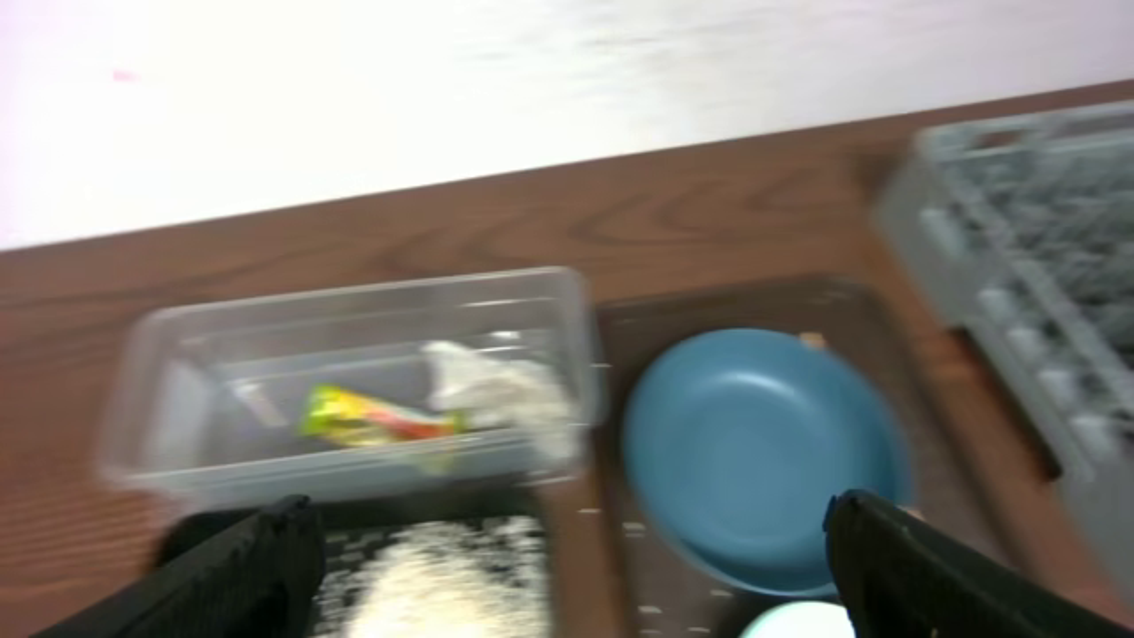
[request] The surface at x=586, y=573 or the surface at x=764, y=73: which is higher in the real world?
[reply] The surface at x=764, y=73
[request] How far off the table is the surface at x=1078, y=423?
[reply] 5.8 cm
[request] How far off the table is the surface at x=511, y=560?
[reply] 0.0 cm
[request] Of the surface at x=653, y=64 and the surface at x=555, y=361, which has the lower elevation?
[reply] The surface at x=555, y=361
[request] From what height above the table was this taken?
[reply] 44.9 cm
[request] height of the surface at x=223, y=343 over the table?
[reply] 5.7 cm
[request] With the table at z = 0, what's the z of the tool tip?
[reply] 35.1 cm
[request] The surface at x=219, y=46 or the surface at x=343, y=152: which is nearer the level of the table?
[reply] The surface at x=343, y=152
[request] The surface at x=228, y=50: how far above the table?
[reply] 17.7 cm
